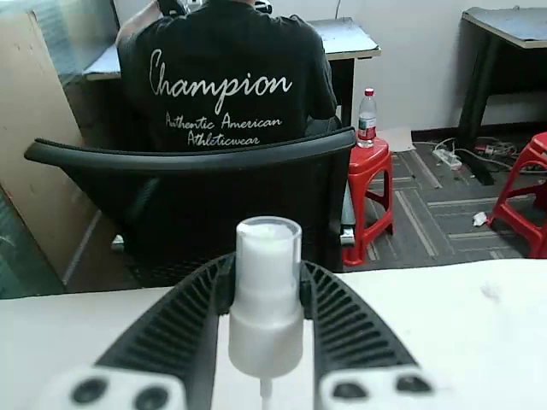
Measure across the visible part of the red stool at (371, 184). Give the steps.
Actual size: about 43.0 cm
Opposite edges: (367, 244), (375, 139)
Apparent size = sqrt((375 - 367)^2 + (244 - 139)^2) = 105 px
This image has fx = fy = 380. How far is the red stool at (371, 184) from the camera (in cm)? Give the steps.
Depth = focal length * actual size / apparent size = 380 * 43.0 / 105 = 155.6 cm
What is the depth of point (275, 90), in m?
0.792
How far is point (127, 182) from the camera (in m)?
0.690
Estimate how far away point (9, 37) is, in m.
1.282
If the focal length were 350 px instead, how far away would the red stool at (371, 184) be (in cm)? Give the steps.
Depth = focal length * actual size / apparent size = 350 * 43.0 / 105 = 143.3 cm
